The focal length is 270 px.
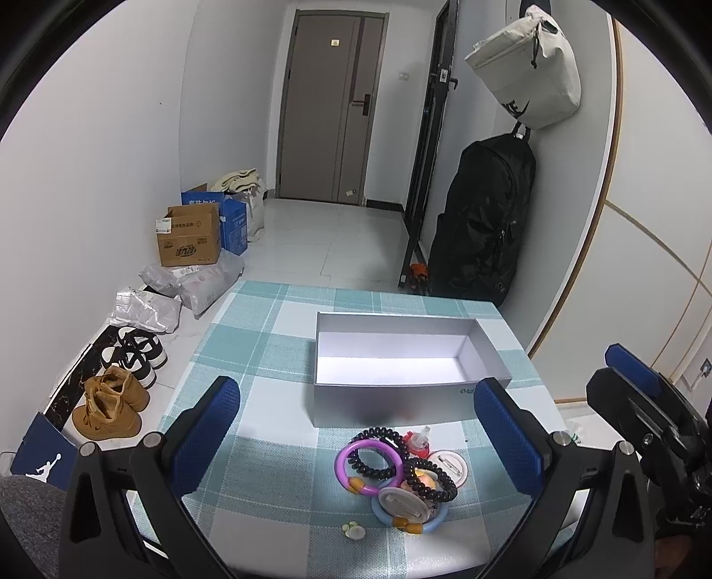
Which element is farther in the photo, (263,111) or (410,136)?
(410,136)

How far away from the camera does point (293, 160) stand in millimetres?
2243

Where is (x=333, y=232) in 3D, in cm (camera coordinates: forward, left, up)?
(181.5, 14.8, 48.5)

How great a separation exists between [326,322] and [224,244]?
3.737ft

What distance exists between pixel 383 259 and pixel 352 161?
4.104ft

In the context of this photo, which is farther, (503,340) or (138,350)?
(138,350)

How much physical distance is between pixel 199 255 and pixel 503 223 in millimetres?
1064

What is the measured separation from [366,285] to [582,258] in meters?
0.984

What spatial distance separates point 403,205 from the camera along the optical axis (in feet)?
8.023

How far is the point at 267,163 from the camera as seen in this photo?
221.3 centimetres

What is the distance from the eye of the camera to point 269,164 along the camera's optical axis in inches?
87.48

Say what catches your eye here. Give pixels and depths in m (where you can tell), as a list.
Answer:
- grey bag (530, 67)
- small red charm (416, 441): 0.213 m
- white round badge (447, 461): 0.204 m
- table (267, 339): 0.316 m
- tiny pale bead (354, 530): 0.144 m
- purple ring (341, 462)

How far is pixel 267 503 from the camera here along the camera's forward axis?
15.9 cm

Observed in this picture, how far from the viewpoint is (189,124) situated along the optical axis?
3.049 feet

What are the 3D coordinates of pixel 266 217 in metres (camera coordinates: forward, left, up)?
(1.941, 0.675, 0.660)

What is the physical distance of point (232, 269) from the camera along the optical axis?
43.79 inches

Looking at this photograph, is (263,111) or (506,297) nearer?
(506,297)

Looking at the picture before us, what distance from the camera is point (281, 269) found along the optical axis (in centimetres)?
131.8
